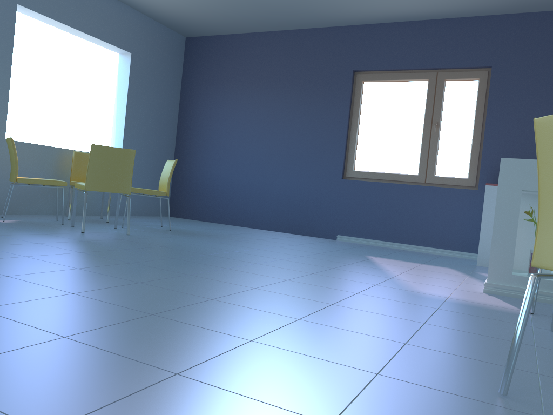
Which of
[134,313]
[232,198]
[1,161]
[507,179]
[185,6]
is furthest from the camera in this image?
[232,198]

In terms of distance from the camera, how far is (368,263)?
3676mm

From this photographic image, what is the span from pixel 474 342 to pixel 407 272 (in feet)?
5.68

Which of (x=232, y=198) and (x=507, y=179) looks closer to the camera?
(x=507, y=179)

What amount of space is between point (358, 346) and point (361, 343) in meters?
0.04

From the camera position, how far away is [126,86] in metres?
5.81

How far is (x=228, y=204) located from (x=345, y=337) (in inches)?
188

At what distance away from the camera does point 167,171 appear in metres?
4.82

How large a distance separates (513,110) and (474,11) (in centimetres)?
108

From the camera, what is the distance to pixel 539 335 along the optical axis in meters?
1.89

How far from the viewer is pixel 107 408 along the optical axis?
0.93 m

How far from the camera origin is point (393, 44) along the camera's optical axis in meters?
5.33

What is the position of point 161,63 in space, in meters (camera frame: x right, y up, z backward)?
(-1.50, 1.89, -6.28)

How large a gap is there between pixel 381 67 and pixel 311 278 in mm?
3476

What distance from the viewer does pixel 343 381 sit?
1.20 m

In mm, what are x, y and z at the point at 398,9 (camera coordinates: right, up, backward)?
(1276, 2059, -4995)

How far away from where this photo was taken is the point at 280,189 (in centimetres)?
593

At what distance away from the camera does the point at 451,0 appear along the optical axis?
4.64 metres

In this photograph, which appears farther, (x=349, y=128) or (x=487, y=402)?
(x=349, y=128)

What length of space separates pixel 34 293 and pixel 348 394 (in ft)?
4.02

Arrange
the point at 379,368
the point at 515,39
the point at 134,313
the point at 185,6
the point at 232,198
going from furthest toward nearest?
the point at 232,198
the point at 185,6
the point at 515,39
the point at 134,313
the point at 379,368

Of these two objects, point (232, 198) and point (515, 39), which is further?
point (232, 198)

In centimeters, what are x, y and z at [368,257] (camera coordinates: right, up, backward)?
(79, -43, -409)
